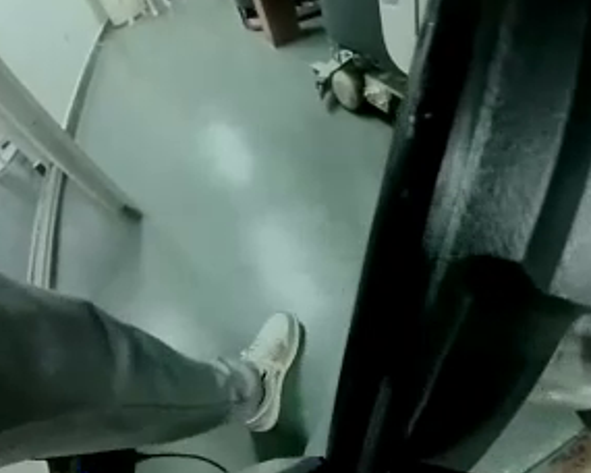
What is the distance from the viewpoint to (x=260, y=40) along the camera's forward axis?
162.6 cm

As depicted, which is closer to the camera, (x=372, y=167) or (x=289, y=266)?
(x=289, y=266)

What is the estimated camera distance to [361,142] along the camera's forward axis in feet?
3.295

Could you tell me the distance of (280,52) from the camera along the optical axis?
147.5cm

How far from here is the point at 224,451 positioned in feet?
2.078

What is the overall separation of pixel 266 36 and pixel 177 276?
128.8 cm

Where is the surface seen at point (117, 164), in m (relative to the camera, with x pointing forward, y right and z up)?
(1.351, -0.779, 0.330)

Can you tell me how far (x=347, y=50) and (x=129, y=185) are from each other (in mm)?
924

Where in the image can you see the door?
(525, 104)

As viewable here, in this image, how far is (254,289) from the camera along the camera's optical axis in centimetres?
82.7

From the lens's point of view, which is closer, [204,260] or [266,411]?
[266,411]

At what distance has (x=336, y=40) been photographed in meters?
0.906

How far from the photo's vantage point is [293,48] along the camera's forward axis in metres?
1.469

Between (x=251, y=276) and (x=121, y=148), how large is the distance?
103.1cm

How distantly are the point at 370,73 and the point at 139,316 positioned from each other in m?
1.002

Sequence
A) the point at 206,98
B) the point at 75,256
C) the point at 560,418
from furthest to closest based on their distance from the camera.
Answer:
1. the point at 206,98
2. the point at 75,256
3. the point at 560,418

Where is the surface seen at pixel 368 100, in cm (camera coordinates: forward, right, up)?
(102.8, 22.7, 46.2)

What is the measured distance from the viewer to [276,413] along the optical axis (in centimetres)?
63.6
